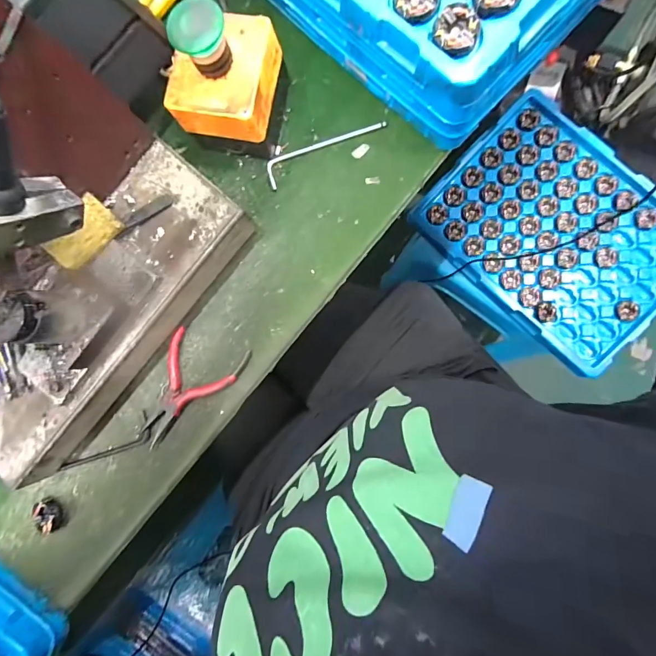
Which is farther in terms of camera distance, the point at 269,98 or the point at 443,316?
the point at 443,316

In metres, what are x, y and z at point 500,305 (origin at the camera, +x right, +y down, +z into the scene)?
(0.269, -0.035, 0.593)

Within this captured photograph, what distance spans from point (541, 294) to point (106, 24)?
0.595 metres

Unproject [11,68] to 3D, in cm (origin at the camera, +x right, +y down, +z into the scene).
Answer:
(-18.1, -14.9, 21.9)

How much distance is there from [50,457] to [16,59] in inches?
11.58

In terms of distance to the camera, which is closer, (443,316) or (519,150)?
(443,316)

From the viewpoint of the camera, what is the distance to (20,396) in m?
0.314

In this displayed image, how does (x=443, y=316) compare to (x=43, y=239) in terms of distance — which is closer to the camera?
(x=43, y=239)

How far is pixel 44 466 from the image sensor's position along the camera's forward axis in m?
0.334

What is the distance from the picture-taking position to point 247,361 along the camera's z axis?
34.1 centimetres

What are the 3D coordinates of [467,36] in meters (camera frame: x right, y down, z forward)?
(0.095, -0.200, 0.261)

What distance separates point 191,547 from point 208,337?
59.0 centimetres

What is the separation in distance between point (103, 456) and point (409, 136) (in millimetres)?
402

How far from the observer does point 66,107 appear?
0.254 m

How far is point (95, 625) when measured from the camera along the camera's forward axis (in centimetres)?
58.5

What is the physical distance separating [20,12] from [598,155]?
68.2 centimetres

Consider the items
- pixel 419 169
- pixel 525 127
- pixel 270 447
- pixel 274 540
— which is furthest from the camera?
pixel 525 127

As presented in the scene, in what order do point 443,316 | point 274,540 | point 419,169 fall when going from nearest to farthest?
point 274,540 → point 419,169 → point 443,316

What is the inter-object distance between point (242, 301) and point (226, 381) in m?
0.073

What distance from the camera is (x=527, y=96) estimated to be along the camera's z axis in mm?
581

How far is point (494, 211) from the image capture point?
59.2cm

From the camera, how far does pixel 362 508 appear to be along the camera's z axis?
0.244 m

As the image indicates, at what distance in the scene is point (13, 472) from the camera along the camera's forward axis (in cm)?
31.3
